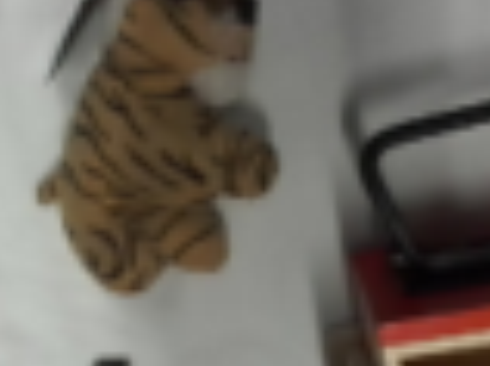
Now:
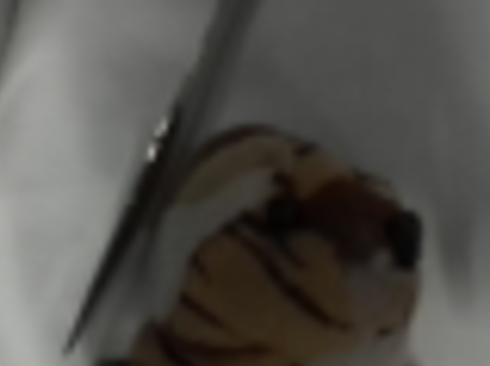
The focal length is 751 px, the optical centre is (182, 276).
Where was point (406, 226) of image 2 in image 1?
[249, 1]
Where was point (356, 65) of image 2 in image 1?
out of view
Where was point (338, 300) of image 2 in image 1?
[205, 35]
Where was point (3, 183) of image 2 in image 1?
out of view
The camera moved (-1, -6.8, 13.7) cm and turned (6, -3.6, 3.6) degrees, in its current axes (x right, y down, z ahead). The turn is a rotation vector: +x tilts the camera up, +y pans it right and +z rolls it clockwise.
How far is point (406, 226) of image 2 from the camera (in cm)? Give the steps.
Match in image 1: (249, 1)
Lens distortion: small
With the camera's turn undone = (249, 1) rotated by (-6, 3.6, -3.6) degrees = (279, 81)
Parallax in y = 81 - 226 = -145 px
Pixels from centre = 81 - 276 = -195 px
Depth = (focal length × move down - pixels from centre × move ahead) / parallax = (751 × (-6.8) - (-195) × 13.7) / (-145) = (-5106.8 - (-2671.5)) / (-145) = -2435.3 / (-145) = 16.8 cm
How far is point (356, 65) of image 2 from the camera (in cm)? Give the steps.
Match in image 1: out of view, so can't triangulate
Depth by eye ≈ 18.9 cm
